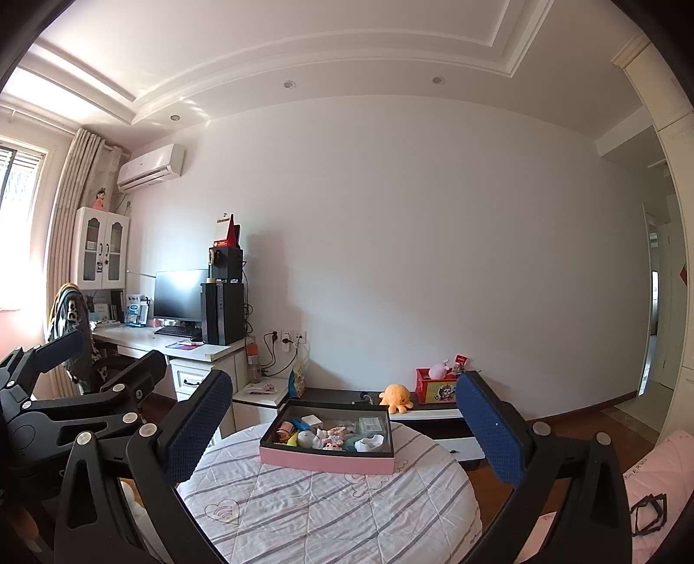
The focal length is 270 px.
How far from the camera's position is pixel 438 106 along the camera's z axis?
159.7 cm

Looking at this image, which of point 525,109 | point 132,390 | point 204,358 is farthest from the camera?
point 525,109

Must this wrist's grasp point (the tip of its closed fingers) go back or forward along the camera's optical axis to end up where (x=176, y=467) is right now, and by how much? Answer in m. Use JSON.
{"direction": "back", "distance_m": 0.066}

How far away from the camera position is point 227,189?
70.60 inches

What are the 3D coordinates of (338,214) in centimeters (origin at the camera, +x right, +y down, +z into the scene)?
(-2.3, -54.4, 170.6)

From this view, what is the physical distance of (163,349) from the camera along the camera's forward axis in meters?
1.27

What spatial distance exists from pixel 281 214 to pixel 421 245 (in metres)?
0.96

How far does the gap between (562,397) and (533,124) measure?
2325 millimetres

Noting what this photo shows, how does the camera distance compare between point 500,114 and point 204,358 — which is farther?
point 500,114

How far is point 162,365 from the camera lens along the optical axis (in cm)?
12.9

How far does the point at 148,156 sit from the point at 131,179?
10.92 inches

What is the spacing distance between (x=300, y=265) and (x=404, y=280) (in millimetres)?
680

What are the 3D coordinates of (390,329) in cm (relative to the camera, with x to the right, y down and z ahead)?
(30.8, 20.5, 167.6)

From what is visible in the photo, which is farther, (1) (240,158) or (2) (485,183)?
(1) (240,158)

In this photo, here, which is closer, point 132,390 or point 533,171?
point 132,390

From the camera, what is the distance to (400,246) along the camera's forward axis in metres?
1.67

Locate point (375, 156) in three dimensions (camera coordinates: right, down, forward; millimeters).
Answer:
(232, -976, 1672)

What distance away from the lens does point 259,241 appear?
1763 mm

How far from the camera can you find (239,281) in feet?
5.39

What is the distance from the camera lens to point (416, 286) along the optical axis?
5.440 feet

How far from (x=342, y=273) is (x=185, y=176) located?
1.62 m

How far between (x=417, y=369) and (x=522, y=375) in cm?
83.7

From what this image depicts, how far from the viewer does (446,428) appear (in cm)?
129.6

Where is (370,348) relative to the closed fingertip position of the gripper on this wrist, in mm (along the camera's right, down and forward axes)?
(179, 290, 1561)

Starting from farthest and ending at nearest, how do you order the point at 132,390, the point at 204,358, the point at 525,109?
the point at 525,109 → the point at 204,358 → the point at 132,390

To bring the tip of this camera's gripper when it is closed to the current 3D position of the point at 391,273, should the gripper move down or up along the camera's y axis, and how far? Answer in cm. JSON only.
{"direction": "up", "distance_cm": 18.9}

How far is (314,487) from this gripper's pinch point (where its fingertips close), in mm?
438
